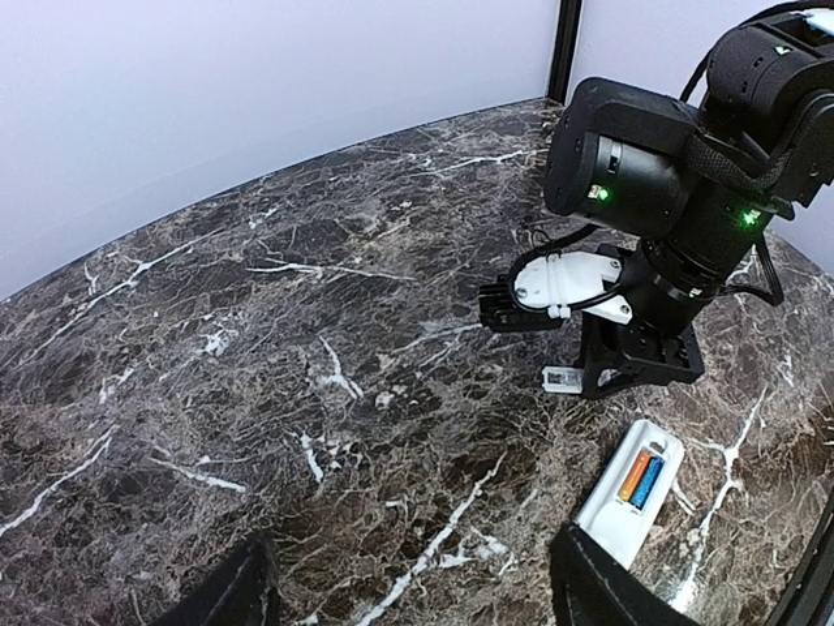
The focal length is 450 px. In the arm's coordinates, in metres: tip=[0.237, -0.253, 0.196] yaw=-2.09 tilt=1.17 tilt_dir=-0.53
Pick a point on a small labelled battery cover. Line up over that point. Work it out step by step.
Small labelled battery cover: pixel (620, 509)
Spot straight below the gripper: (409, 616)
Gap right in the picture ≈ 0.137 m
Gap up in the picture ≈ 0.055 m
Picture right, in the arm's axes = (cos(yaw), sin(yaw)) = (cos(-2.09), sin(-2.09)) = (-0.496, -0.868)
Picture up, in the arm's axes = (-sin(yaw), cos(yaw)) = (0.868, -0.496)
Move = gap right · picture right + gap up · picture up = 0.137 · (-0.496, -0.868) + 0.055 · (0.868, -0.496) = (-0.020, -0.146) m
Target = tip + move = (0.237, -0.253) + (-0.020, -0.146) = (0.217, -0.399) m
Distance to move = √((-0.020)² + (-0.146)²) = 0.147 m
Lined up before the move (within 0.02 m)? 0.147 ≥ 0.02, so no
